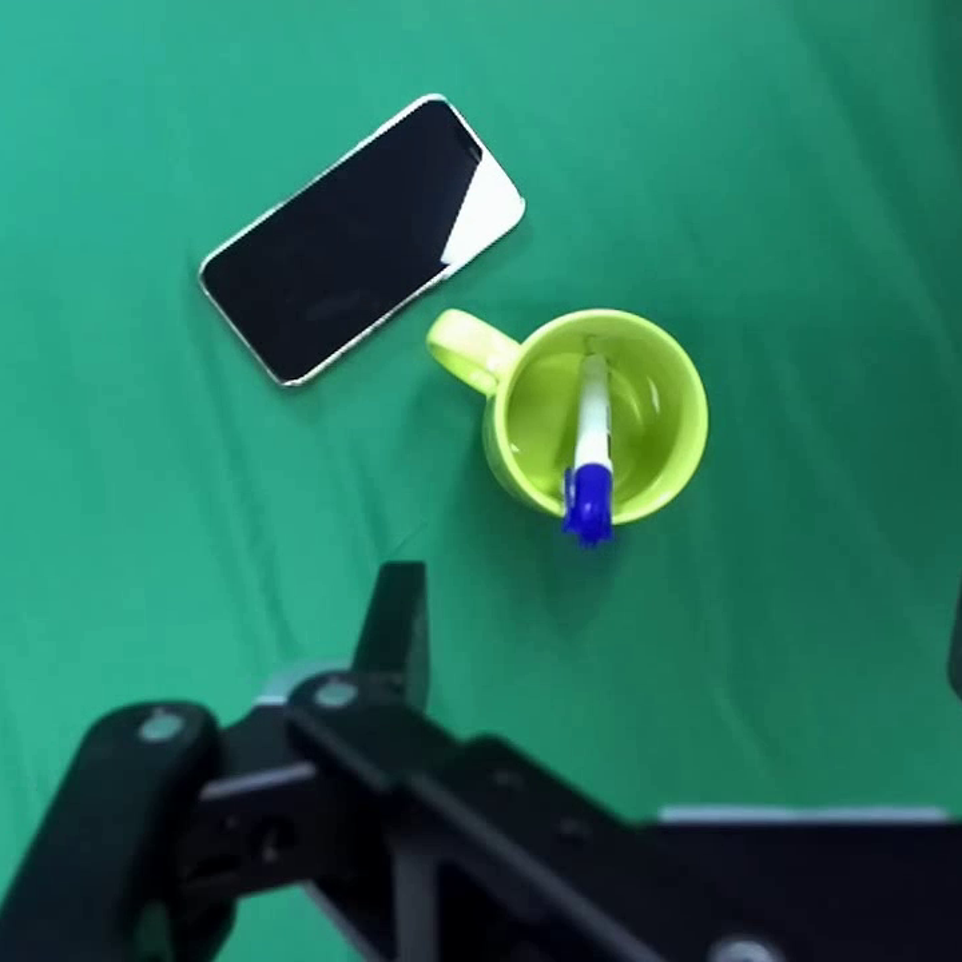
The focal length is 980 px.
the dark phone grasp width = 7 centimetres.
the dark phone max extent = 15 centimetres.
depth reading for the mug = 41 centimetres.
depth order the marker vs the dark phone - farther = The dark phone.
